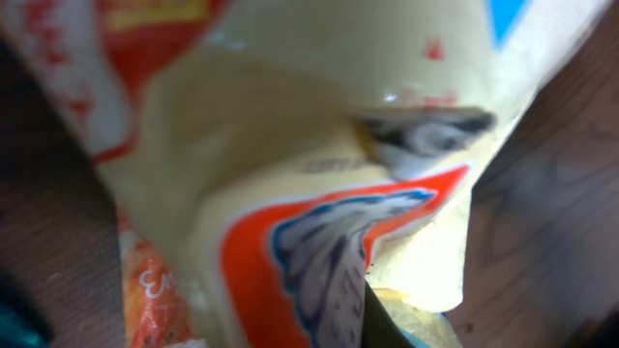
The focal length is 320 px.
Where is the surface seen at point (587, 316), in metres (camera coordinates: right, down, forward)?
(0.266, 0.137, 0.301)

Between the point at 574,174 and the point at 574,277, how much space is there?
9.8 centimetres

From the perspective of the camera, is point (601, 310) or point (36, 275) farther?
point (601, 310)

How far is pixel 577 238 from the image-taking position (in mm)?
292

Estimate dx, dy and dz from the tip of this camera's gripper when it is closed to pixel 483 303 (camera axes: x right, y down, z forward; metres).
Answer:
(0.139, 0.070, 0.155)

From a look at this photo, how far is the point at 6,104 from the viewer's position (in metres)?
0.137

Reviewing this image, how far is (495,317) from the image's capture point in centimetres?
25.6

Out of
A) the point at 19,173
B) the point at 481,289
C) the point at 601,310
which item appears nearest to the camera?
the point at 19,173

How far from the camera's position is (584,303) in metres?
0.299

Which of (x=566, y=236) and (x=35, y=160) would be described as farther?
(x=566, y=236)

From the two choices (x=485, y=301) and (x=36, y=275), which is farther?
(x=485, y=301)

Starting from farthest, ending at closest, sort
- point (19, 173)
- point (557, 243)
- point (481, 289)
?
point (557, 243), point (481, 289), point (19, 173)

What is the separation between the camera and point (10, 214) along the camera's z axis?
0.455 ft

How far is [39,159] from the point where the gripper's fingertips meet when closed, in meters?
0.138

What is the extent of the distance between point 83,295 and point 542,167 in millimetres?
338

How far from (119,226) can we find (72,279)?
0.032 metres

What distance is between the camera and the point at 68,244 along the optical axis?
0.147m

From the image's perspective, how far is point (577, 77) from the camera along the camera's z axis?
0.923 feet

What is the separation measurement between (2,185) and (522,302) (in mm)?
359

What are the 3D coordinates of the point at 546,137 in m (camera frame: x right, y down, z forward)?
(0.204, -0.032, 0.270)

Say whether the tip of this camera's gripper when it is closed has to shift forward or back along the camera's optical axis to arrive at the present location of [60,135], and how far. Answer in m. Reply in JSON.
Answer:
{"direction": "forward", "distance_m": 0.049}

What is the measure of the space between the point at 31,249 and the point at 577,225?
407 mm

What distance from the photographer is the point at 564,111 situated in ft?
0.908

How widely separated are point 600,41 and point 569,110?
0.253 ft

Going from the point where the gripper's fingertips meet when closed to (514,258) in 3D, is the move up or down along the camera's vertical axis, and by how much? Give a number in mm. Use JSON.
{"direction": "down", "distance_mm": 37}

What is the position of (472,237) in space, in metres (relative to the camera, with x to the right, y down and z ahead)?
(0.125, 0.049, 0.244)

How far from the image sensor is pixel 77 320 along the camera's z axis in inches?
5.89
